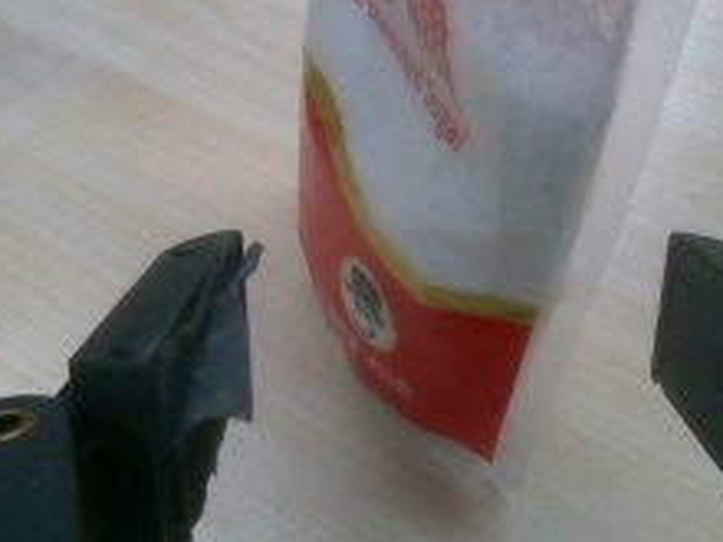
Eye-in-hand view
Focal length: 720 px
<question>Depth-wise, the pouch seen at x=481, y=83 or pixel x=11, y=215: which comes first? Reply in plain English.</question>
<answer>Between the pouch seen at x=481, y=83 and pixel x=11, y=215, the one closer to the camera is the pouch seen at x=481, y=83.</answer>
<question>Do you think pixel x=284, y=83 or pixel x=90, y=435 is closer to the camera? Reply in plain English.</question>
<answer>Depth-wise, of pixel x=284, y=83 and pixel x=90, y=435, the nearer is pixel x=90, y=435.</answer>
<question>How far off is pixel x=287, y=129 from whoever took this picture? (Unit: millimetres) Reply in plain English.</question>
<answer>Relative to the camera, pixel x=287, y=129 sits at a depth of 259 millimeters.</answer>
<question>Pixel x=704, y=277 and pixel x=655, y=179: which of them is farther from the lens? Reply in plain English.</question>
<answer>Given pixel x=704, y=277 and pixel x=655, y=179, the farther one from the lens is pixel x=655, y=179.</answer>
<question>How much distance separates the camera from pixel x=159, y=527? (Unit: millimetres) Reply in plain English.</question>
<answer>The distance from the camera to pixel x=159, y=527 is 73 millimeters.</answer>
<question>Tell me how far it is between the pouch seen at x=481, y=83 and pixel x=284, y=83. (Unit: millimetres) Reply in plain English.</question>
<answer>Between the pouch seen at x=481, y=83 and pixel x=284, y=83, the distance is 193 millimeters.</answer>
